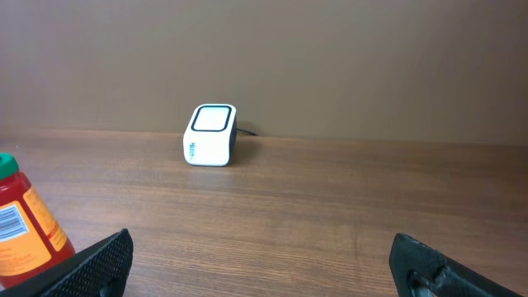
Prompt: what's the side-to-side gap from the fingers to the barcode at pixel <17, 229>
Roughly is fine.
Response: left by 9 in

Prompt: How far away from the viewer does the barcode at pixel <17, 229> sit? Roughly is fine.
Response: approx. 9 in

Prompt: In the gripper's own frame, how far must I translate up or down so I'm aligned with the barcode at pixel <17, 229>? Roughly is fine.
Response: down by 4 in

